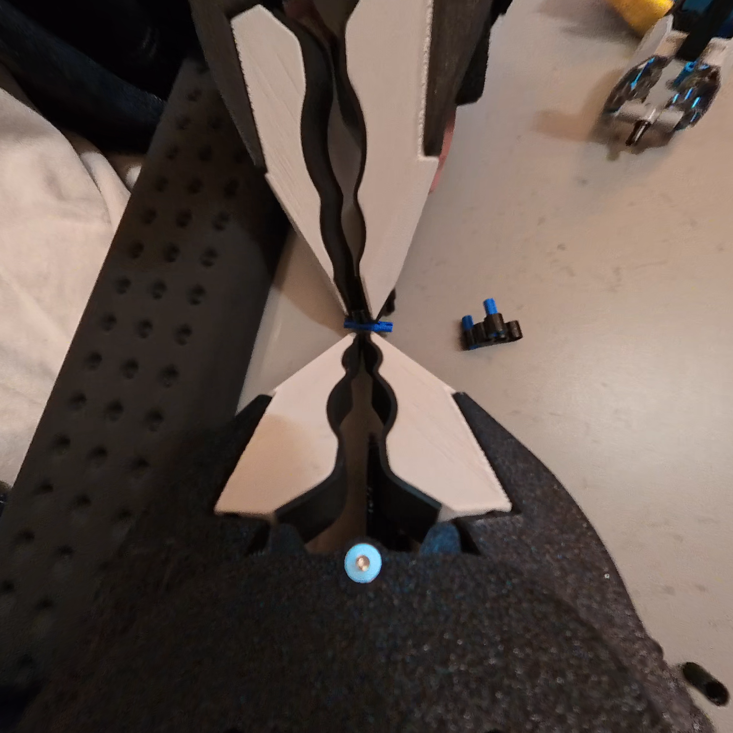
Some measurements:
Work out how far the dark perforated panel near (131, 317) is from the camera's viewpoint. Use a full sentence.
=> Relative to the camera, the dark perforated panel near (131, 317) sits at a depth of 159 mm.
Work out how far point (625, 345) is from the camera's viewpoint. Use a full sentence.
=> Relative to the camera, point (625, 345) sits at a depth of 135 mm.
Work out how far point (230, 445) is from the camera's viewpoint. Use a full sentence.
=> Relative to the camera, point (230, 445) sits at a depth of 78 mm.
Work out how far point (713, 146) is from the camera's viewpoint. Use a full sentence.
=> Relative to the camera, point (713, 146) sits at a depth of 147 mm.
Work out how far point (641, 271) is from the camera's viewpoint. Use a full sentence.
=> Relative to the camera, point (641, 271) sits at a depth of 140 mm.
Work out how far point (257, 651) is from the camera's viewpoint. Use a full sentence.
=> Relative to the camera, point (257, 651) sits at a depth of 42 mm.
